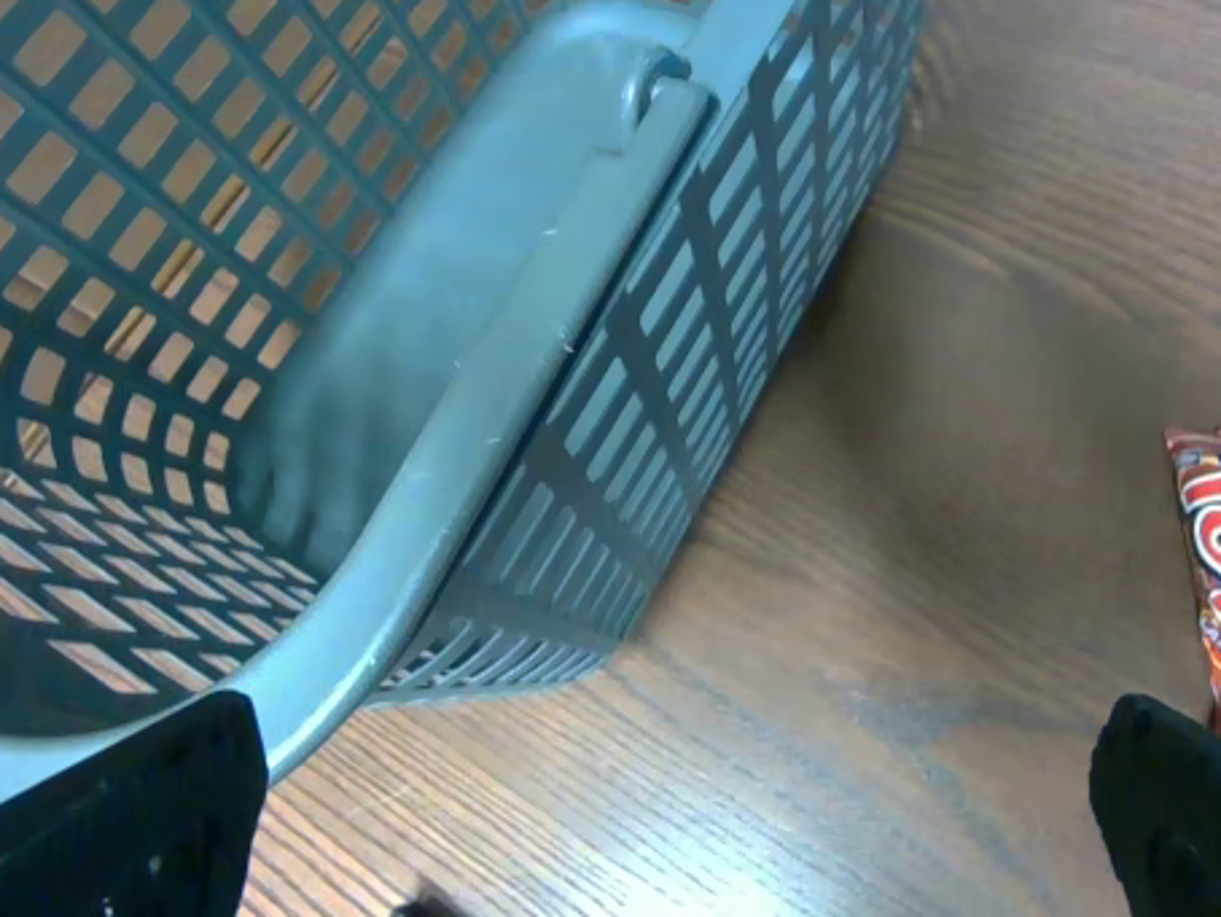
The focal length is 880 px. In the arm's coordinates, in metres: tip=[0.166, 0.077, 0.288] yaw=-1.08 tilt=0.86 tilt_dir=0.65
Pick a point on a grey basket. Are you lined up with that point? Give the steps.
Grey basket: at (480, 353)
Going straight down, the gripper lands at: (795, 783)
Gap right in the picture ≈ -0.036 m
Gap up in the picture ≈ 0.062 m
Picture right, in the arm's axes = (cos(yaw), sin(yaw)) = (cos(-1.08), sin(-1.08)) = (0.471, -0.882)
Picture up, in the arm's axes = (-sin(yaw), cos(yaw)) = (0.882, 0.471)
Move = gap right * picture right + gap up * picture up = -0.036 * (0.471, -0.882) + 0.062 * (0.882, 0.471) = (0.038, 0.061) m
Goal = tip + move = (0.166, 0.077) + (0.038, 0.061) = (0.204, 0.138) m
Distance to move = sqrt(0.038^2 + 0.061^2) = 0.072 m
Lined up (within 0.02 m)? 0.072 >= 0.02, so no
